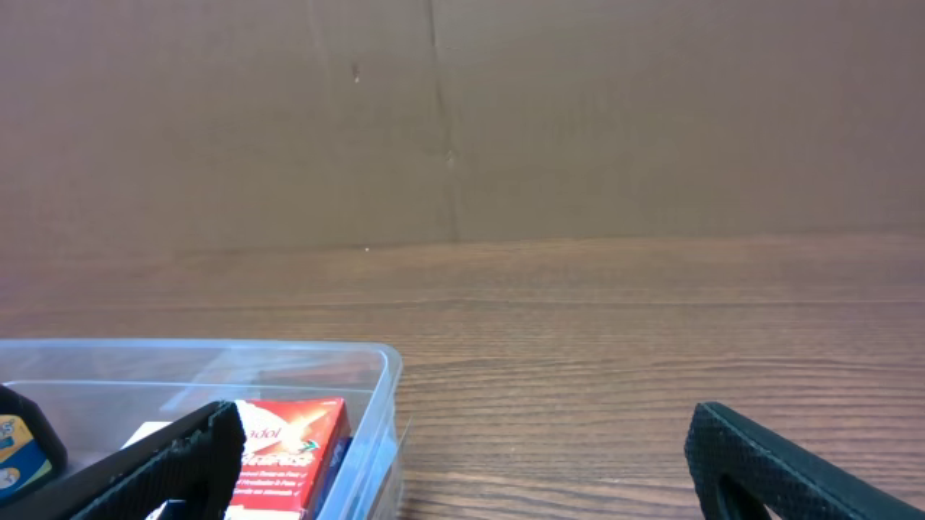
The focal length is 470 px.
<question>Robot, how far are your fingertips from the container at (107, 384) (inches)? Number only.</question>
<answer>13.4</answer>
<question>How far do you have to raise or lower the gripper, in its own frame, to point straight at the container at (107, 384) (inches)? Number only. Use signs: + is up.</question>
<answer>-5.7</answer>
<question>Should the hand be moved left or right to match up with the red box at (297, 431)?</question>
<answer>left</answer>
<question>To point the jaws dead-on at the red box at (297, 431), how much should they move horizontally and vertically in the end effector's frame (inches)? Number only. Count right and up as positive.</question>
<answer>-3.6, -5.1</answer>
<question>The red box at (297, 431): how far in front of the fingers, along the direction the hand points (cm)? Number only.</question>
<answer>12.8</answer>
